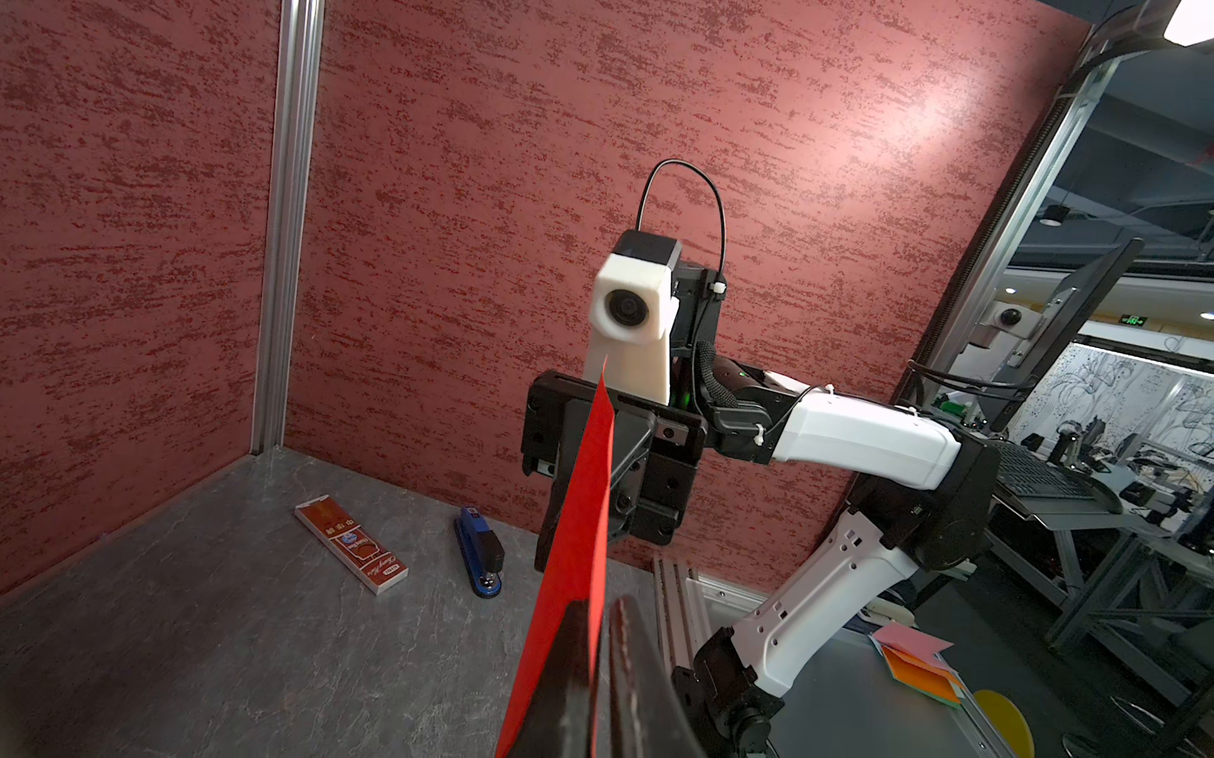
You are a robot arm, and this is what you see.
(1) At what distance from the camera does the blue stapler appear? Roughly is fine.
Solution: Measured from the camera, the blue stapler is 0.62 m away.
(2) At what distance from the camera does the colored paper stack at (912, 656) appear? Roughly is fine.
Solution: The camera is separated from the colored paper stack at (912, 656) by 0.75 m.
